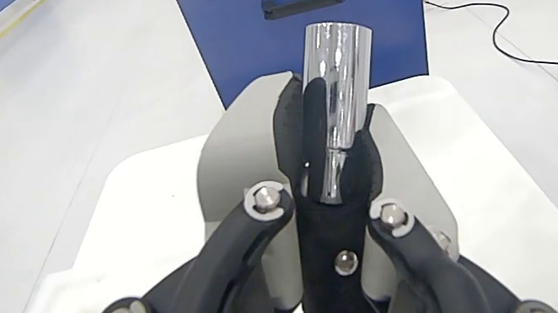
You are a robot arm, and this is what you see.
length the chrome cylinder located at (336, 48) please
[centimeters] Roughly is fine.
About 5 cm.
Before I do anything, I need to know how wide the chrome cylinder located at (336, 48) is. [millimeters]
Roughly 17 mm.
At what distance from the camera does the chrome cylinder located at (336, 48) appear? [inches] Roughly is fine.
Around 4 in.
